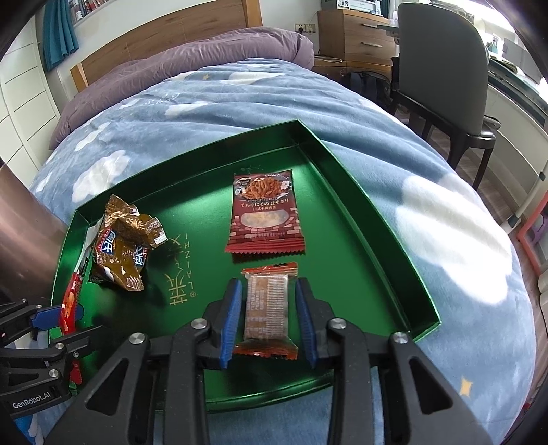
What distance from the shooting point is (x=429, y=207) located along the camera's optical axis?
147 mm

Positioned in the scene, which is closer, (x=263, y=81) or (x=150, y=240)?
(x=150, y=240)

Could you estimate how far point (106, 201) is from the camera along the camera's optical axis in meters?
0.199

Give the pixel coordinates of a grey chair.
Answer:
(442,68)

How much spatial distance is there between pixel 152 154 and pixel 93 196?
113 millimetres

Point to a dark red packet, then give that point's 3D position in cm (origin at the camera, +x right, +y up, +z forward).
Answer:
(264, 214), at (-0.2, 1.1, 16.0)

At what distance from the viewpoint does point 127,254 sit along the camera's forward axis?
0.143 metres

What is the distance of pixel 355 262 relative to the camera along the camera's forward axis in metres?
0.136

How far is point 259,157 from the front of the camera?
0.217 metres

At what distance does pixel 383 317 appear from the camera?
0.110 m

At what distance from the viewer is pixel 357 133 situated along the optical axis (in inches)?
8.46

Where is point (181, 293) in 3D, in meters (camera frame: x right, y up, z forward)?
(-0.064, -0.047, 0.142)

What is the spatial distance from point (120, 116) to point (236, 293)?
2.361 feet

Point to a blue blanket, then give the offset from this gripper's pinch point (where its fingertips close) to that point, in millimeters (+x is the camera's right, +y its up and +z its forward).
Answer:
(240, 103), offset (-46, 245, 174)

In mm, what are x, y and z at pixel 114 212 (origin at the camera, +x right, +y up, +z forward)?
(-137, 15, 153)

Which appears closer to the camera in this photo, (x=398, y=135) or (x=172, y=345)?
(x=172, y=345)

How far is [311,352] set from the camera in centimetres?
6.8

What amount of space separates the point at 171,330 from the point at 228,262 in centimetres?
6.6

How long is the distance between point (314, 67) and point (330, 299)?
144.8cm

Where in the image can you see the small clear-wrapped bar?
[267,308]

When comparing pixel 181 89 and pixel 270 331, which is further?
pixel 181 89
